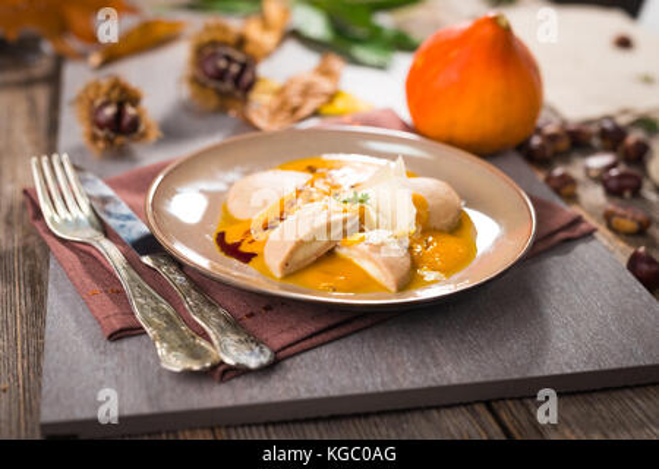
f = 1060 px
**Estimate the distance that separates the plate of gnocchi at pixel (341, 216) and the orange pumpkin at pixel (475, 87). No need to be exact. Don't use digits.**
Nine inches.

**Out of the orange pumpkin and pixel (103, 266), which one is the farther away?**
The orange pumpkin.

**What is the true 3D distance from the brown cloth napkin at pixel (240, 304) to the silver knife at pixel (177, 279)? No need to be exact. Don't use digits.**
Two inches.

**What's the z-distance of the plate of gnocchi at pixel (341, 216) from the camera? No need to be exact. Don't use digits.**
Twenty-seven inches.

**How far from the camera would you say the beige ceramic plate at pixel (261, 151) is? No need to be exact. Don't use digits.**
Thirty-three inches.

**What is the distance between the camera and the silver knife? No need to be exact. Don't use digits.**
Twenty-eight inches.

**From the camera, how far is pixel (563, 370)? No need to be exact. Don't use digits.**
Twenty-six inches.

